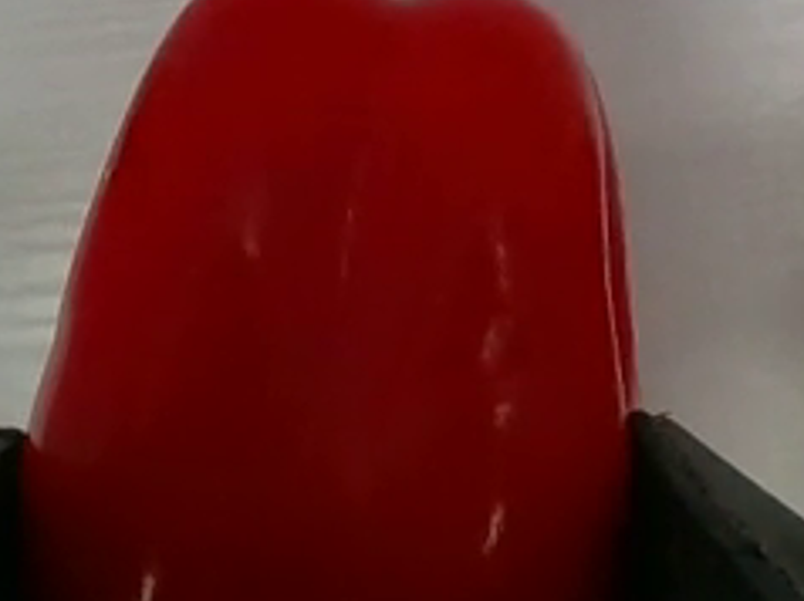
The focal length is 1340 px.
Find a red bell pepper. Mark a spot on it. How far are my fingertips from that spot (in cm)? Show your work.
Where the fingertips would meet: at (327, 459), depth ≈ 14.9 cm
Red bell pepper: at (325, 477), depth ≈ 12.7 cm
Forward = object depth − fingertip depth = 12.7 − 14.9 = -2.2 cm
Right of the fingertips ≈ 0.1 cm
Down from the fingertips ≈ -0.1 cm
Straight-line distance = √(forward² + right² + down²) = √((-2.2)² + 0.1² + (-0.1)²) = 2.2 cm
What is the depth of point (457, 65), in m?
0.141
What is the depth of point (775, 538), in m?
0.106
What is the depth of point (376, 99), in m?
0.138
